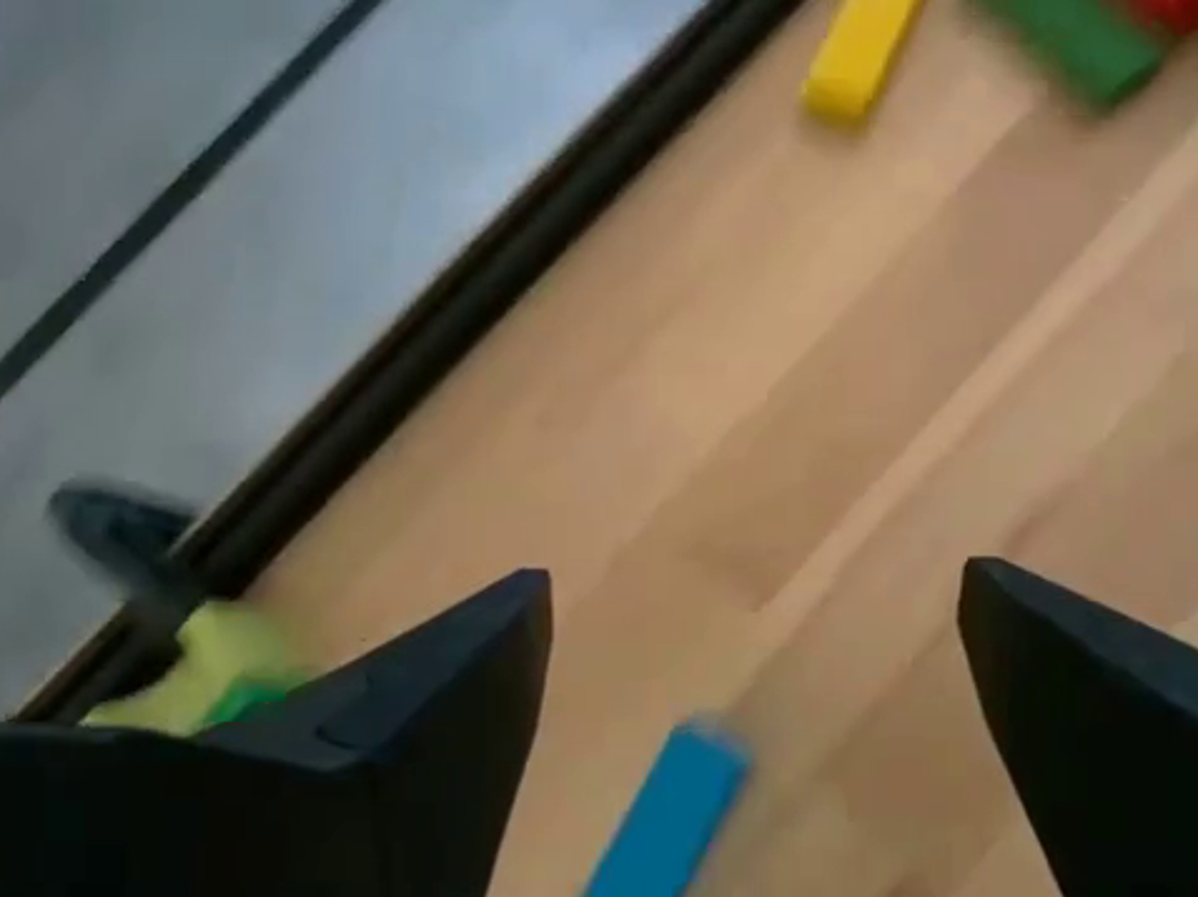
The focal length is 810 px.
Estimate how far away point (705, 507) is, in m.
0.281
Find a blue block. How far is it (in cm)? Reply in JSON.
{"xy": [700, 767], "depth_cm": 24.4}
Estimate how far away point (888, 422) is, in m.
0.275
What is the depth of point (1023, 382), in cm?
26.9
